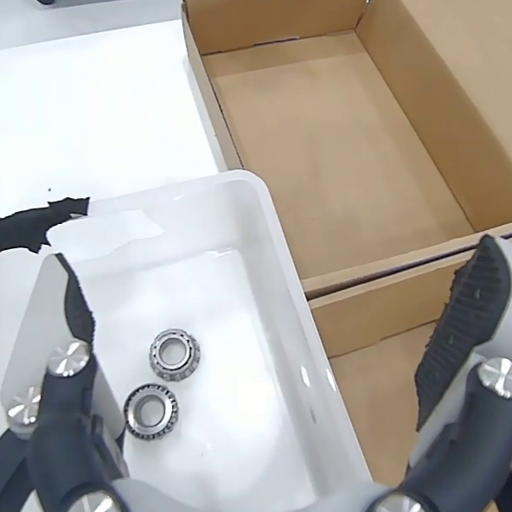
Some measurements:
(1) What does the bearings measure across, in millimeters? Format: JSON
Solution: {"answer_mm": 36}
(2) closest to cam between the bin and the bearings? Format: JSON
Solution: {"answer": "bin"}
